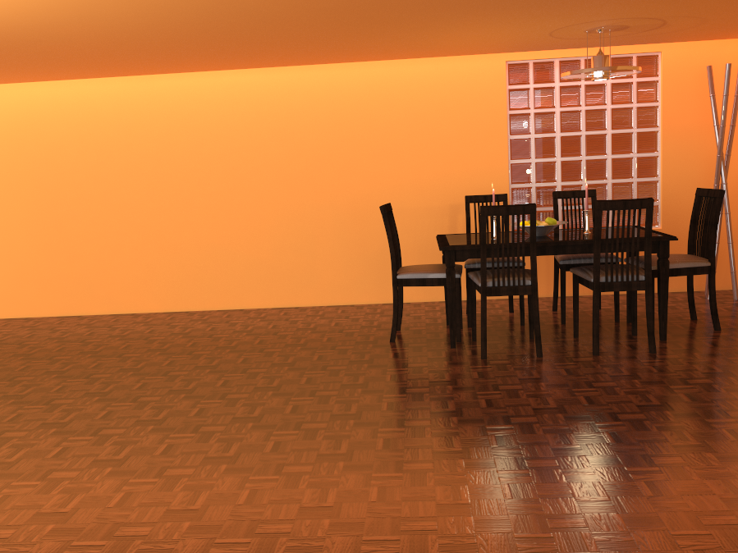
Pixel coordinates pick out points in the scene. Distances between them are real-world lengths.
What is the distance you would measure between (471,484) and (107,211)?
407cm

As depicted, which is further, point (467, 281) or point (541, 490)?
point (467, 281)

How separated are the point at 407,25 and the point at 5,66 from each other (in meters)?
2.41

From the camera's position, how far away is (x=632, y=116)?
515 cm

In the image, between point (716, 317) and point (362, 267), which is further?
point (362, 267)

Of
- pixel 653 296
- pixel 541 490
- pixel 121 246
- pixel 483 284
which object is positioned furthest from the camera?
pixel 121 246

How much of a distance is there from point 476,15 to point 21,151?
372cm

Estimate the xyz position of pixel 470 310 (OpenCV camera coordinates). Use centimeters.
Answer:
(63, 21, 452)

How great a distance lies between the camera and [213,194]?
5.42 metres

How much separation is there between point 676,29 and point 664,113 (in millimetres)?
1079

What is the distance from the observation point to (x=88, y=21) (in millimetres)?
3152

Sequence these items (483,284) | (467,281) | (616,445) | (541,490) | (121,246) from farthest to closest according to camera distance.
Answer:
1. (121,246)
2. (467,281)
3. (483,284)
4. (616,445)
5. (541,490)

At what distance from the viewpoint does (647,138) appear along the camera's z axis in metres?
5.18

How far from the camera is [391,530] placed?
6.84 feet

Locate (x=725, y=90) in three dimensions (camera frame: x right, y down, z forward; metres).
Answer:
(2.31, -1.21, 4.70)

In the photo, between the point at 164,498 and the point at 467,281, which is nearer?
the point at 164,498

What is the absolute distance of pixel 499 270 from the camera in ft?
12.3

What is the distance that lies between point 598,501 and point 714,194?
8.37 feet

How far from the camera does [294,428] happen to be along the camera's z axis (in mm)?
2940

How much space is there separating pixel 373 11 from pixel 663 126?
110 inches

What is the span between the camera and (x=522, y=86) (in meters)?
5.18

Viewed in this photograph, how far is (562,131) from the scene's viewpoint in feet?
17.1

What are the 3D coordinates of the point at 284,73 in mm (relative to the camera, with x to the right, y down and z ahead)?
(-612, -1472, 5251)
